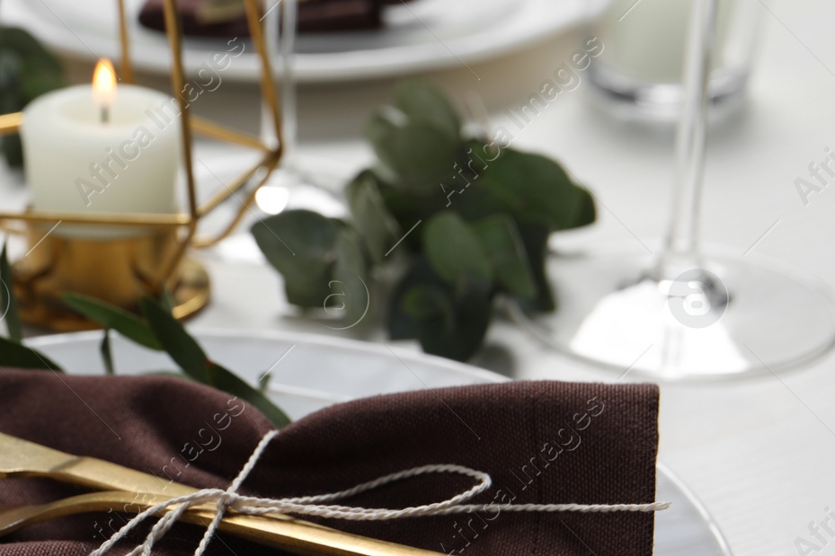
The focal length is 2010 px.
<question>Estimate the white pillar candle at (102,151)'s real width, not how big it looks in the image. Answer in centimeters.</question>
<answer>5.1 cm</answer>
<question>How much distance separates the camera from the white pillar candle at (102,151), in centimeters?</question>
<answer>59.6 cm</answer>
